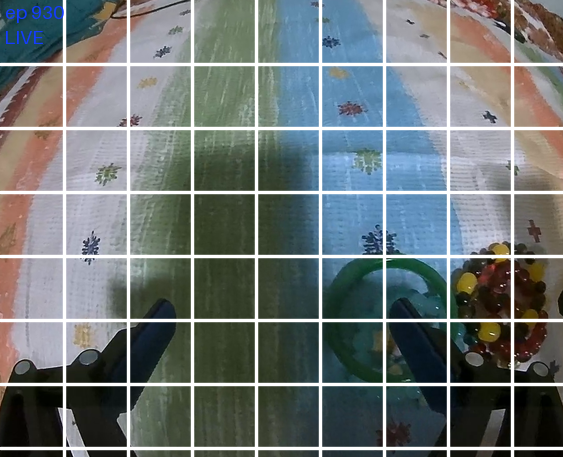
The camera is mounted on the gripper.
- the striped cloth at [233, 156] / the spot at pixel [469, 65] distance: 32.0 centimetres
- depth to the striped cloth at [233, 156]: 18.2 centimetres
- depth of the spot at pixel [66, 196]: 16.9 centimetres
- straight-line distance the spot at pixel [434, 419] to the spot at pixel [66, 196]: 30.2 centimetres
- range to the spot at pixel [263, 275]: 14.9 centimetres
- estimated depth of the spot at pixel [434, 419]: 11.2 centimetres
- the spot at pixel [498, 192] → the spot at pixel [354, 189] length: 12.4 centimetres
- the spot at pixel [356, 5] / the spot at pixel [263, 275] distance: 40.4 centimetres
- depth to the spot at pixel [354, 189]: 17.0 centimetres
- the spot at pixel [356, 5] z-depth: 29.4 centimetres
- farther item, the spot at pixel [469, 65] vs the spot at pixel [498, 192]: The spot at pixel [469, 65]
